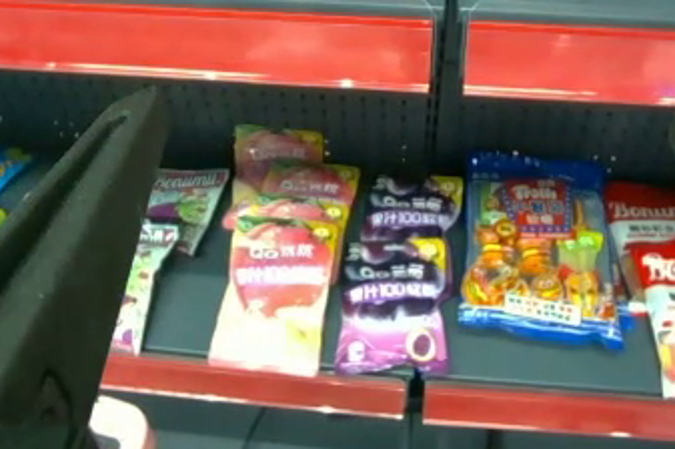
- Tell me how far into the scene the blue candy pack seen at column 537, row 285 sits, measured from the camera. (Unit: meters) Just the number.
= 0.67
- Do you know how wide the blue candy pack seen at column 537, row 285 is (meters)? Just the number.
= 0.15
